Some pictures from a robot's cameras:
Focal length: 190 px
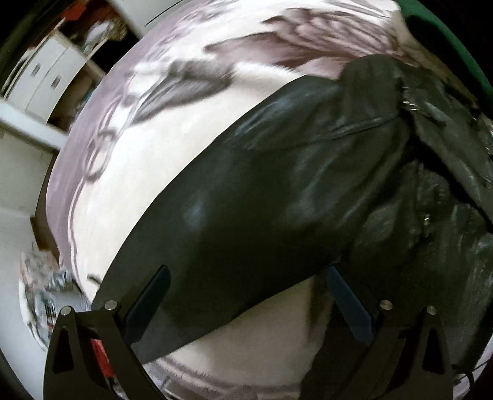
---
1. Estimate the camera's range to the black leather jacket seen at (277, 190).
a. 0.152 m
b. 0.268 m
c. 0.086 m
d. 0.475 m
a. 0.152 m
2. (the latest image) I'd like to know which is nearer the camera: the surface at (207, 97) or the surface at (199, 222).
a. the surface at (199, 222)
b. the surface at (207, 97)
a. the surface at (199, 222)
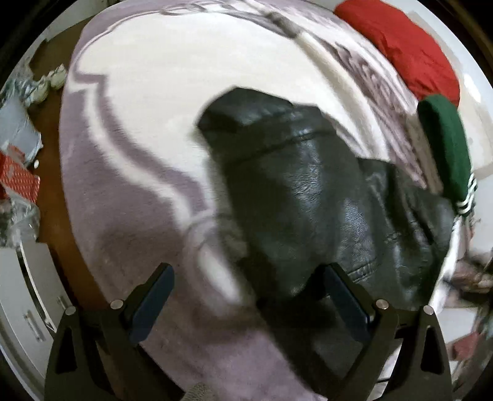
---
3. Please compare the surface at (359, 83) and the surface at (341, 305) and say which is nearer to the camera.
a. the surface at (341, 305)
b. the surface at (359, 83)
a. the surface at (341, 305)
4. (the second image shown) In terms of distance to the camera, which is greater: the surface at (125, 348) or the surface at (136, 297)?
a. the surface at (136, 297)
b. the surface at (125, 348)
a. the surface at (136, 297)
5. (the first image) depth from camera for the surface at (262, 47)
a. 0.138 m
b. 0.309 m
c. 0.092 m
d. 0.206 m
d. 0.206 m
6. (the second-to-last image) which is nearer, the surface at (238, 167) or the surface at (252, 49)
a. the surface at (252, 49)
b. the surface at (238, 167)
b. the surface at (238, 167)
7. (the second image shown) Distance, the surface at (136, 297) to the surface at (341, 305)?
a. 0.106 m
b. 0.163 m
a. 0.106 m
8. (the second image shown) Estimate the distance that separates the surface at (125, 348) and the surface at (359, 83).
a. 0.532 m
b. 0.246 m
a. 0.532 m
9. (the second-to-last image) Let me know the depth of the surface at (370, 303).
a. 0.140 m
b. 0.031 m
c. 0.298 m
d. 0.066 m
d. 0.066 m
